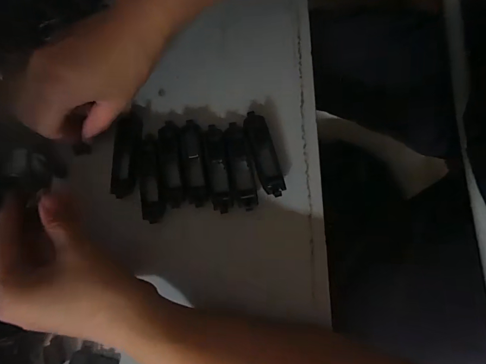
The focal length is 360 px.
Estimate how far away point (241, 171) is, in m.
0.28
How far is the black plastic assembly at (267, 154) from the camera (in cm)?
29.0
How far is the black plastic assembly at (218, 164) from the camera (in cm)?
28.8
